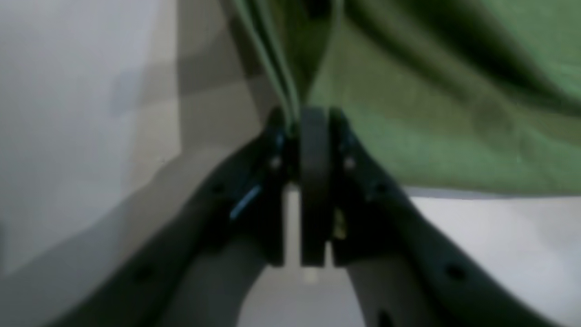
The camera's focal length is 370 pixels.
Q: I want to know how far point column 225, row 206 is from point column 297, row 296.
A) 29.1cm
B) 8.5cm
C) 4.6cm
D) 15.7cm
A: B
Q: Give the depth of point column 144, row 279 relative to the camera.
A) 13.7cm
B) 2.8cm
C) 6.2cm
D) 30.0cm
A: C
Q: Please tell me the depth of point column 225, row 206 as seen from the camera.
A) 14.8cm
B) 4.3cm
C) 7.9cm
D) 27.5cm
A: C
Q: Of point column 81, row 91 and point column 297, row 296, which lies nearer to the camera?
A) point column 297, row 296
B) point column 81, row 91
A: B
